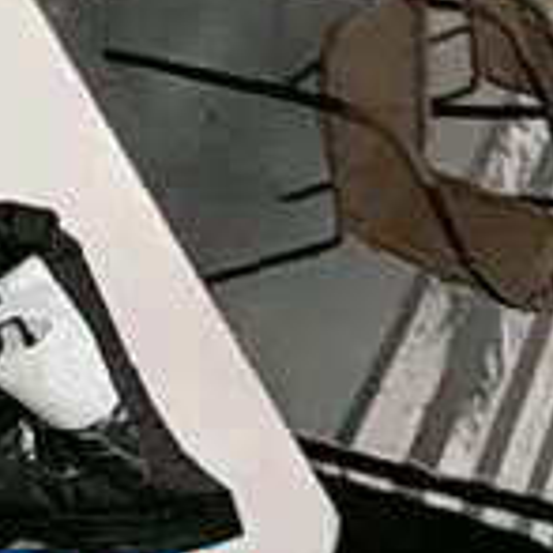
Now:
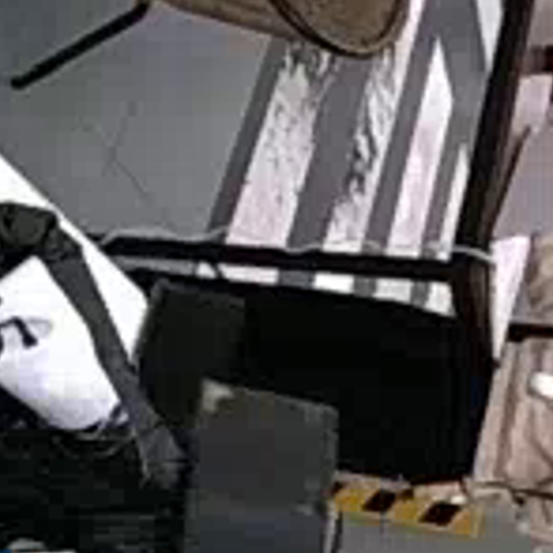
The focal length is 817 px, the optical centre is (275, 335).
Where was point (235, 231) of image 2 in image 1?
[362, 435]
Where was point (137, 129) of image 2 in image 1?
[295, 330]
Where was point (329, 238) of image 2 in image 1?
[446, 455]
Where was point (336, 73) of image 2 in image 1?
[476, 296]
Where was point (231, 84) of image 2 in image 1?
[382, 298]
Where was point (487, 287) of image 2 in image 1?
out of view
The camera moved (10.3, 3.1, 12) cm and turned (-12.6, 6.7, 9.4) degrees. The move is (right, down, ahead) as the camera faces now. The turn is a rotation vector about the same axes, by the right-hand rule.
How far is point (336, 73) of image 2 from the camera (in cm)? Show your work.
Match in image 1: (476, 296)
Lens distortion: small
Corrected for the turn = (476, 296) rotated by (12.6, -6.7, -9.4) degrees = (359, 89)
Parallax in x = 359 − 336 = 23 px
Pixels from centre = 359 − 275 = 84 px
Depth = (focal length × move right − pixels from centre × move ahead) ÷ parallax = (817 × 10.3 − 84 × 12) ÷ 23 = (8415.1 − 1008) ÷ 23 = 7407.1 ÷ 23 = 322.0 cm
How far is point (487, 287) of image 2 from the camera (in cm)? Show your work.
Match in image 1: out of view, so can't triangulate
Estimated depth ≈ 128.5 cm
